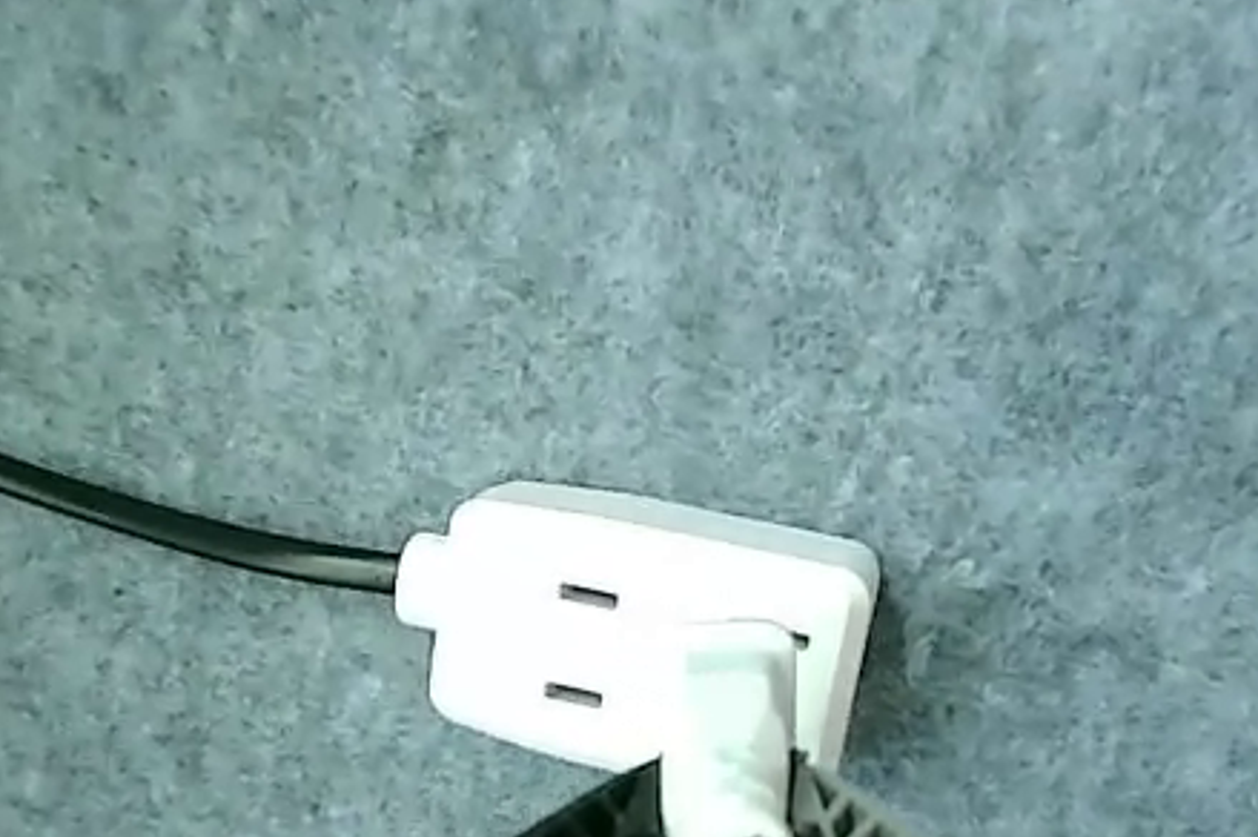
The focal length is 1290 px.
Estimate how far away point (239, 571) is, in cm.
17.0
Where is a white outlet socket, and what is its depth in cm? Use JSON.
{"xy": [588, 629], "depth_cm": 15.0}
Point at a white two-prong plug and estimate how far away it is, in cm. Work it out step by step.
Pixel: (723, 735)
Opposite edges: (663, 783), (789, 781)
Size in pixels = √((789 - 663)² + (783 - 781)²) = 126 px
Real size ≈ 1.2 cm
Depth = focal length · real size / size in pixels = 1290 · 1.2 / 126 = 12.3 cm
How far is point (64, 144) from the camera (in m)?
0.157
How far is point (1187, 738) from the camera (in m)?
0.157
